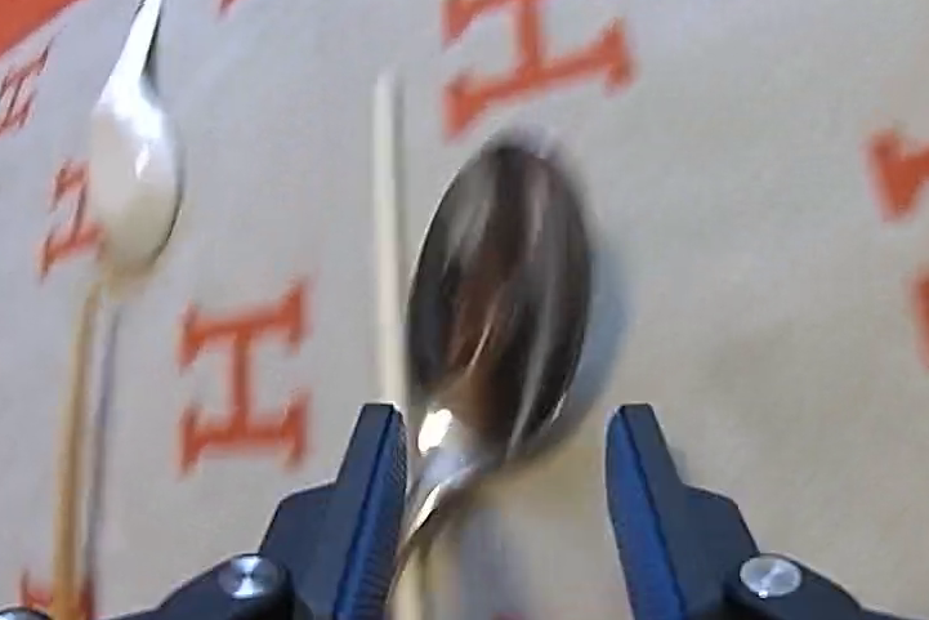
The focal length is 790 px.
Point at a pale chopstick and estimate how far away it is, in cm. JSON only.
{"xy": [389, 212], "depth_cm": 18.2}
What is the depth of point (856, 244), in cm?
13.0
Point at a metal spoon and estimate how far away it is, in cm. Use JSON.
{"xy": [503, 276], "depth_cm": 14.0}
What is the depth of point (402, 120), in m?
0.19
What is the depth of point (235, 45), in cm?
23.8
